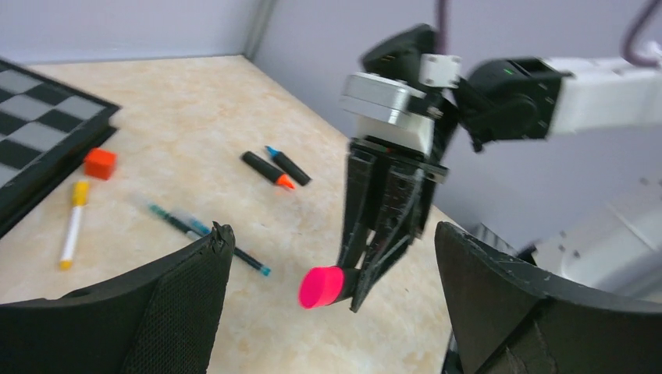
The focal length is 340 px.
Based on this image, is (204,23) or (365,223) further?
(204,23)

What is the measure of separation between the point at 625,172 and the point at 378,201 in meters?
0.624

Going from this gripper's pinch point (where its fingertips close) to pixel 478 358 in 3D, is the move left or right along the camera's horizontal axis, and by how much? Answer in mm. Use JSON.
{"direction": "right", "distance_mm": 44}

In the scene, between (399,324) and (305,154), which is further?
(305,154)

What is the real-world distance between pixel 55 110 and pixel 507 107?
0.485 m

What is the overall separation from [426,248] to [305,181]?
0.253 meters

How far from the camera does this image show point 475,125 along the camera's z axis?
11.37 inches

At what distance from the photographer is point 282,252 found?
17.76 inches

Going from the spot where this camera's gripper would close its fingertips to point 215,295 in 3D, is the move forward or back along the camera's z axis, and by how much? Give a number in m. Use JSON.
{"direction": "back", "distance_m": 0.025}

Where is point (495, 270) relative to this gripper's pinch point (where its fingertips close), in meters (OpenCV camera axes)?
(0.043, 0.003, -0.058)

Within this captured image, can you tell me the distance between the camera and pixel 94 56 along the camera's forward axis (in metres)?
0.563

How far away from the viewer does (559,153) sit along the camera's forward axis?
2.181ft

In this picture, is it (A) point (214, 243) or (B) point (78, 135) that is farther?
(B) point (78, 135)

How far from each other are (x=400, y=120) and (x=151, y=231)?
12.45 inches

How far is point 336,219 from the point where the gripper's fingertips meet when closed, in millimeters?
407

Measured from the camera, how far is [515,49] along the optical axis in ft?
2.089

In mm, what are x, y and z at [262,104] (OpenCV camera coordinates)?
(-156, -176, 713)

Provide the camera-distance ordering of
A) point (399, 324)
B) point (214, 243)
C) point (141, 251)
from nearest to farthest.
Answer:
point (214, 243)
point (141, 251)
point (399, 324)

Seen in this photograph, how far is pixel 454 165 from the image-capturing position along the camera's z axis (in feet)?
2.521

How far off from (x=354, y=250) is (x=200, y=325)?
6.83 inches

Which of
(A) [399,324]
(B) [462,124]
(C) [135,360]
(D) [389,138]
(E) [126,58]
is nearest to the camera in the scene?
(C) [135,360]

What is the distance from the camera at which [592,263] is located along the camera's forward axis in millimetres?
388

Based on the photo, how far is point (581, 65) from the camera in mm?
293

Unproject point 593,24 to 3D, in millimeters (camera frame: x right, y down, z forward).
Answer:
(442, -280, 573)

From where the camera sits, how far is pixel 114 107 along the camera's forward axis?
439mm

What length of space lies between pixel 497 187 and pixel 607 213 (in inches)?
14.04

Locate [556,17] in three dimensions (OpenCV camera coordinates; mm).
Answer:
(390, -302, 592)
